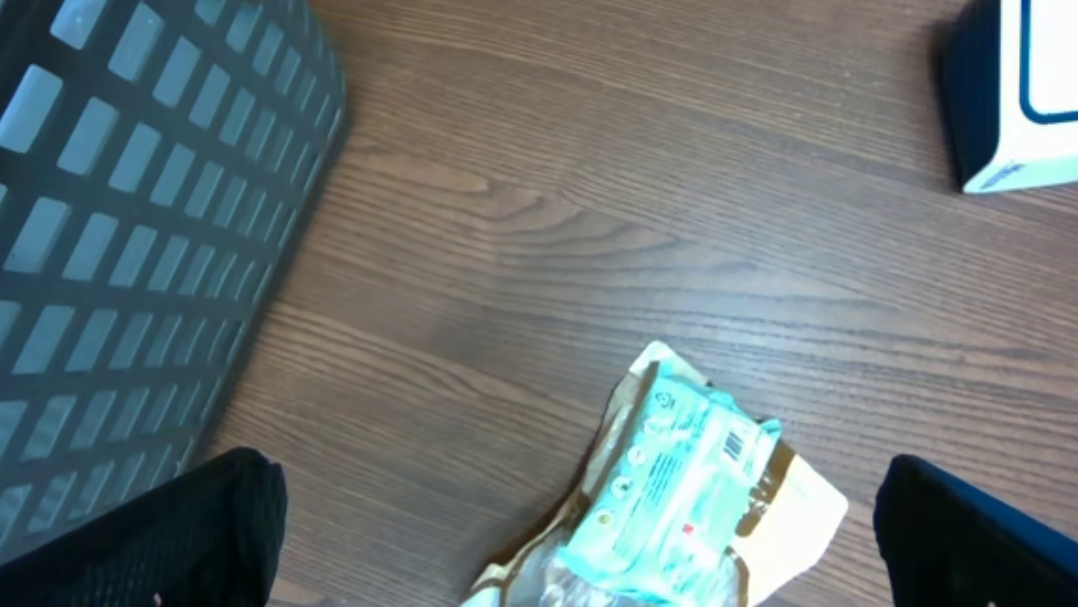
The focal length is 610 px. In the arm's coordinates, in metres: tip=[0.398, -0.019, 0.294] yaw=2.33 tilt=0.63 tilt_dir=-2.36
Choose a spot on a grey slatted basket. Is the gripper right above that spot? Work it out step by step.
Grey slatted basket: pixel (157, 104)
Spot straight below the gripper: (573, 404)
Gap right in the picture ≈ -0.158 m
Gap up in the picture ≈ 0.117 m
Picture right, in the arm's axes = (cos(yaw), sin(yaw)) = (cos(2.33), sin(2.33)) = (-0.688, 0.725)
Picture up, in the arm's axes = (-sin(yaw), cos(yaw)) = (-0.725, -0.688)
Move = gap right × picture right + gap up × picture up = -0.158 × (-0.688, 0.725) + 0.117 × (-0.725, -0.688) = (0.024, -0.195) m
Goal = tip + move = (0.398, -0.019) + (0.024, -0.195) = (0.422, -0.214) m
Distance to move = √(0.024² + (-0.195)²) = 0.196 m
Lined up (within 0.02 m)? 0.196 ≥ 0.02, so no
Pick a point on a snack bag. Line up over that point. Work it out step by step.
Snack bag: pixel (702, 513)
Spot straight below the gripper: (573, 404)
Gap right in the picture ≈ 0.071 m
Gap up in the picture ≈ -0.055 m
Picture right, in the arm's axes = (cos(yaw), sin(yaw)) = (cos(2.33), sin(2.33)) = (-0.688, 0.725)
Picture up, in the arm's axes = (-sin(yaw), cos(yaw)) = (-0.725, -0.688)
Move = gap right × picture right + gap up × picture up = 0.071 × (-0.688, 0.725) + (-0.055) × (-0.725, -0.688) = (-0.009, 0.089) m
Goal = tip + move = (0.398, -0.019) + (-0.009, 0.089) = (0.389, 0.070) m
Distance to move = √((-0.009)² + 0.089²) = 0.089 m
Lined up before the move (within 0.02 m)? 0.089 ≥ 0.02, so no
